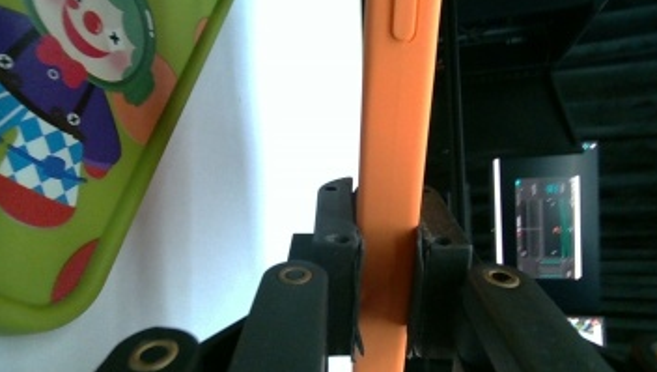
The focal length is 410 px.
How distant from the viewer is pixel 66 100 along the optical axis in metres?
0.096

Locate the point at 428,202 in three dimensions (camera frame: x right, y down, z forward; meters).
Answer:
(0.023, 0.004, 0.092)

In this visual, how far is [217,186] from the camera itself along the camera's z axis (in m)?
0.174

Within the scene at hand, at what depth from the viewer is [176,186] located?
0.149m

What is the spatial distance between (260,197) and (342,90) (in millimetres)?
177

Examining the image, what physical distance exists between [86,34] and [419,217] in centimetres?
9.3

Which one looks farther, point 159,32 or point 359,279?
point 159,32

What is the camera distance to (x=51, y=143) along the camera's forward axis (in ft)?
0.302

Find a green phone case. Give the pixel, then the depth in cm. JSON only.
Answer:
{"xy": [60, 133], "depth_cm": 9.4}

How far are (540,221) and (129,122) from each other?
5.573 feet

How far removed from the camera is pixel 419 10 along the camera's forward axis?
6.8 cm

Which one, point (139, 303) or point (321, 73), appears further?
point (321, 73)

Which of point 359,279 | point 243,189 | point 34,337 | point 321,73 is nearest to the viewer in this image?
point 359,279

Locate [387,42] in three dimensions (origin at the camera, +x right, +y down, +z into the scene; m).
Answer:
(0.010, -0.025, 0.070)

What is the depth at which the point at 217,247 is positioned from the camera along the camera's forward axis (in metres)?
0.172

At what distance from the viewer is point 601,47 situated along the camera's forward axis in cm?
201.6

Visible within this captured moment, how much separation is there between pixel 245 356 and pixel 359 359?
4.4 cm

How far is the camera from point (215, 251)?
17.0 centimetres
